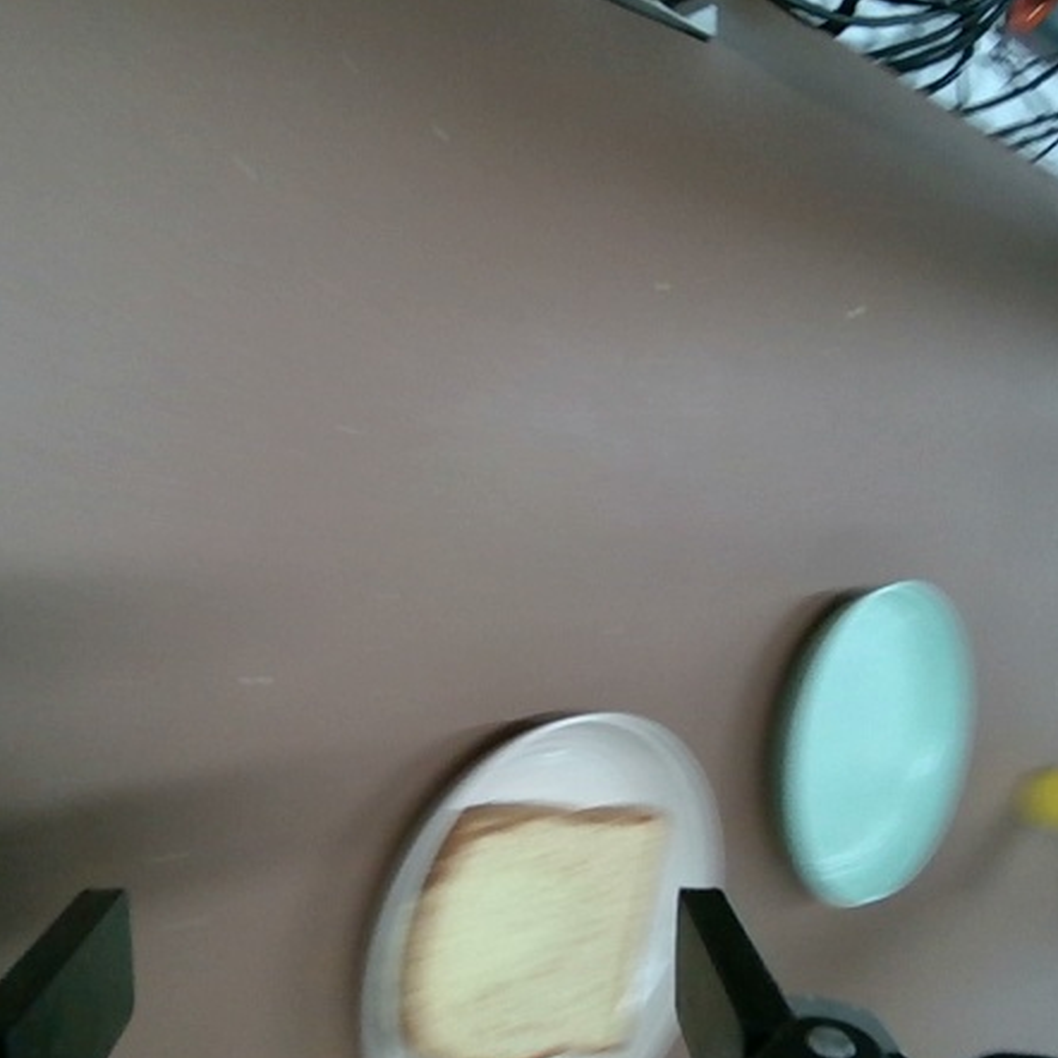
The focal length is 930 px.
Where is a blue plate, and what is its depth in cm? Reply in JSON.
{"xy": [879, 697], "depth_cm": 60.4}
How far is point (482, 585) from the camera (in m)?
0.399
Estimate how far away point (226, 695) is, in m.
0.331
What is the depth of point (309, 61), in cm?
32.9
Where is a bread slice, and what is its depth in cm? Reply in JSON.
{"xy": [534, 908], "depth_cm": 41.5}
